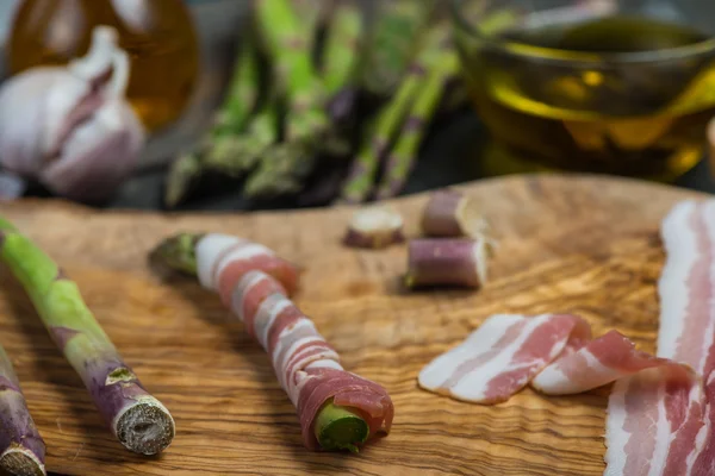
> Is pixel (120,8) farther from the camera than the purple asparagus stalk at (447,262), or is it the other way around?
pixel (120,8)
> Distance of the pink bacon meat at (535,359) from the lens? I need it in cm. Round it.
about 44 centimeters
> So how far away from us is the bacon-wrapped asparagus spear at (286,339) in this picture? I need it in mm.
about 444 millimeters
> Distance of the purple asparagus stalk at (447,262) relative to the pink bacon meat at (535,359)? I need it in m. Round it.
about 0.06 meters
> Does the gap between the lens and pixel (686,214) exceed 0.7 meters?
no
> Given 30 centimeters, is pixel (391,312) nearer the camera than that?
no
